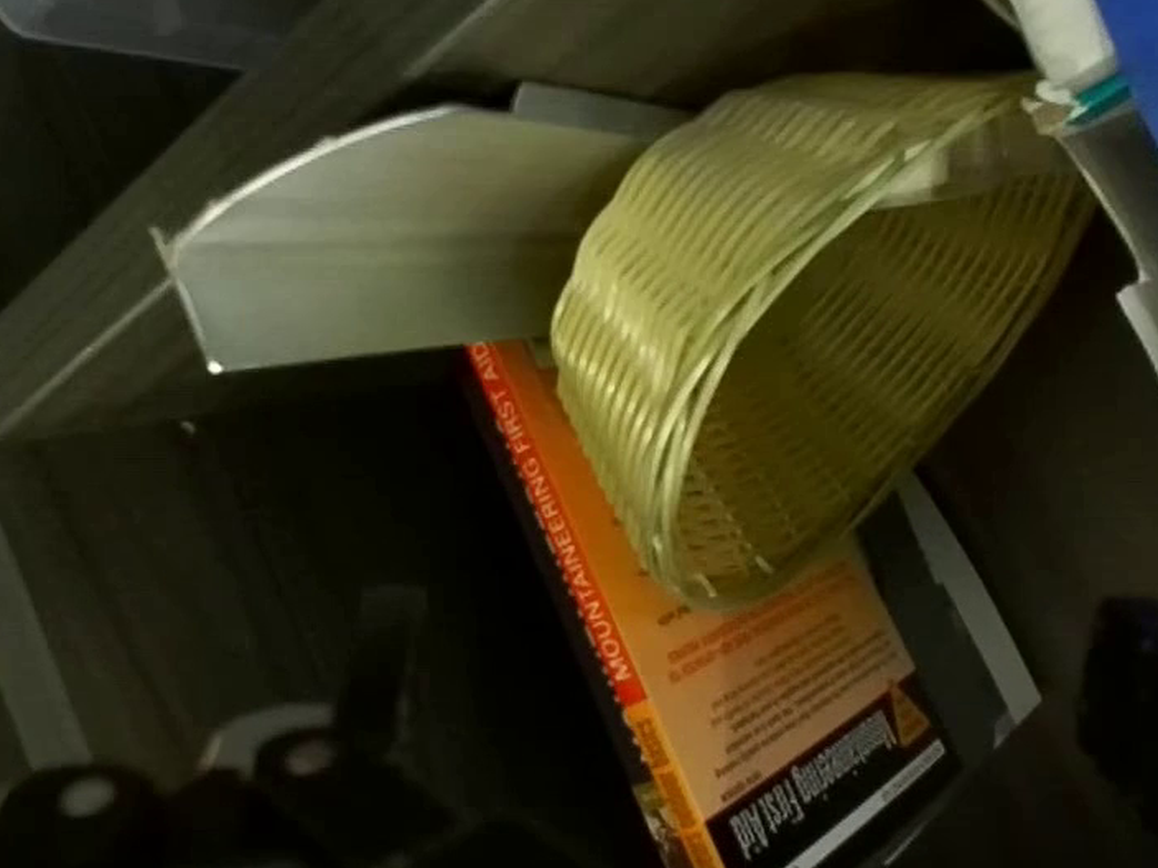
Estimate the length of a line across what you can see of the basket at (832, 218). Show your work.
Real size ≈ 12.8 cm
Opposite edges: (608, 492), (993, 79)
Size in the image = √((993 − 608)² + (492 − 79)²) = 565 px
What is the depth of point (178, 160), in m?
0.267
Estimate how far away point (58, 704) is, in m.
0.321
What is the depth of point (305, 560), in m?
0.397
